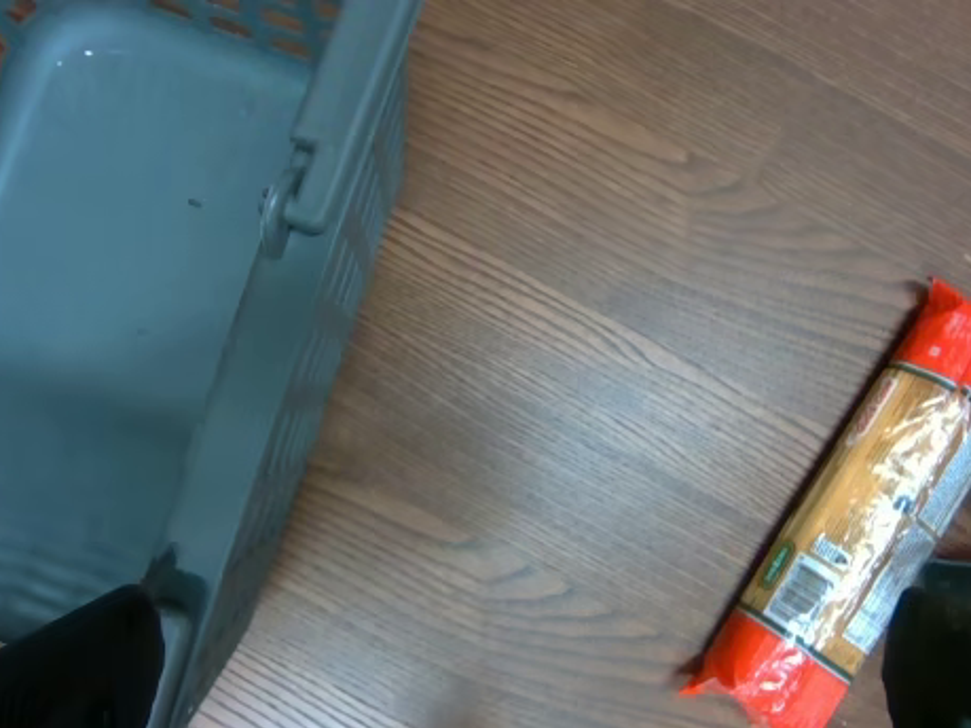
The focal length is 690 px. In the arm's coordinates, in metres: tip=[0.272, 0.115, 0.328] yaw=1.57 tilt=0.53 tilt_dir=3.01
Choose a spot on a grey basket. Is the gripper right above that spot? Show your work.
Grey basket: at (117, 159)
Spot straight below the gripper: (469, 472)
Error right in the picture ≈ -0.216 m
Error up in the picture ≈ 0.186 m
Picture right, in the arm's axes = (cos(yaw), sin(yaw)) = (cos(1.57), sin(1.57)) = (0.001, 1.000)
Picture up, in the arm's axes = (-sin(yaw), cos(yaw)) = (-1.000, 0.001)
Move = error right × picture right + error up × picture up = -0.216 × (0.001, 1.000) + 0.186 × (-1.000, 0.001) = (-0.186, -0.216) m
Goal = tip + move = (0.272, 0.115) + (-0.186, -0.216) = (0.086, -0.101) m
Length of the move = √((-0.186)² + (-0.216)²) = 0.285 m
Lined up (within 0.02 m)? 0.285 ≥ 0.02, so no
